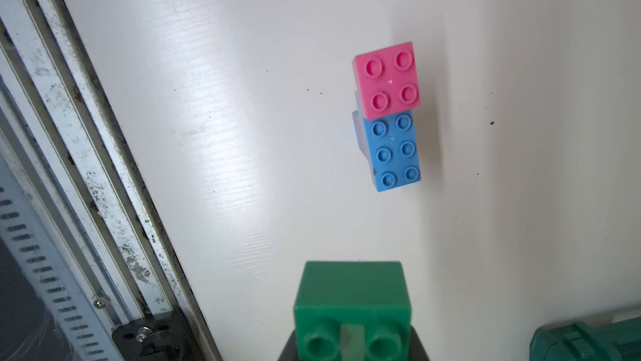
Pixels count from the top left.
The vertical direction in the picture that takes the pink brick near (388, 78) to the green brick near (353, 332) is down.
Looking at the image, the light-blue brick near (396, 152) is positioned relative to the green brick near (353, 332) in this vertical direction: up.
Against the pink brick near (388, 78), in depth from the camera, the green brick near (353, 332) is closer.
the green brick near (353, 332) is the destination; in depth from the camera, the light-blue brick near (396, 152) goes closer
